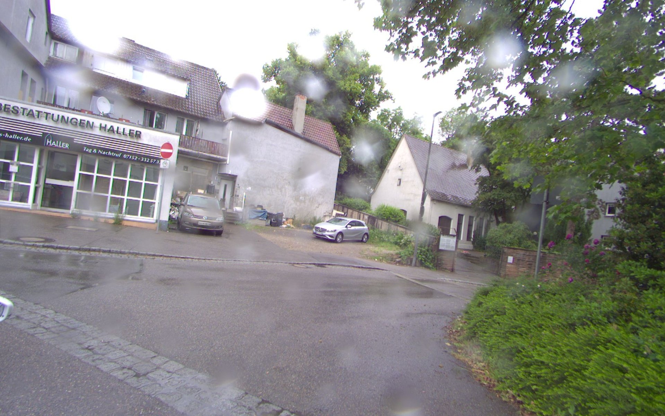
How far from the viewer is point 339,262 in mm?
14194

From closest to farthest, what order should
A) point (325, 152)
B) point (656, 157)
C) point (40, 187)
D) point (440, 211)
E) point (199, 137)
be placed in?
point (656, 157)
point (40, 187)
point (199, 137)
point (325, 152)
point (440, 211)

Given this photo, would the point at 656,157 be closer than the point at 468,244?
Yes

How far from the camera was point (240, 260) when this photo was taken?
34.4 ft

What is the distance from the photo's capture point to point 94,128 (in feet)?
42.1

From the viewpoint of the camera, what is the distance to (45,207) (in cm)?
1297

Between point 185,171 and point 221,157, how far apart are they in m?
2.67

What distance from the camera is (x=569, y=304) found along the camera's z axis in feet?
13.8

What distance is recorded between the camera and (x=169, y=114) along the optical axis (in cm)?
2323

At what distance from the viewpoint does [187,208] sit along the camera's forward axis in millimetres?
14907

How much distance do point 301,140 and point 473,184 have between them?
1927 centimetres

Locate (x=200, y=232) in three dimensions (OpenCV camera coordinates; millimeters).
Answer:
(-6057, 655, 15430)

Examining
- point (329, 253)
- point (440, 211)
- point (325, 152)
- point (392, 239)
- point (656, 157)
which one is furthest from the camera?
point (440, 211)

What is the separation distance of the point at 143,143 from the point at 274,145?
13.2m

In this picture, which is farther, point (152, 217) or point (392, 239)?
point (392, 239)

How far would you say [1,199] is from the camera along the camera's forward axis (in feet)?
39.0

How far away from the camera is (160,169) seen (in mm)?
13051

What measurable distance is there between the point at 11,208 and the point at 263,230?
11445 millimetres

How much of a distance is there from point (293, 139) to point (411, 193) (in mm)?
12611

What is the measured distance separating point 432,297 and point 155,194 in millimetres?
14632

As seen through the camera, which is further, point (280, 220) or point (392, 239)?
point (280, 220)

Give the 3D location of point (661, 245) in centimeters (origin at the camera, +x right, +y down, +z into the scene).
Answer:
(379, 31, 395)

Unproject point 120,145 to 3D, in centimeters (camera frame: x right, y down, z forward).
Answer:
(-860, -277, 1375)
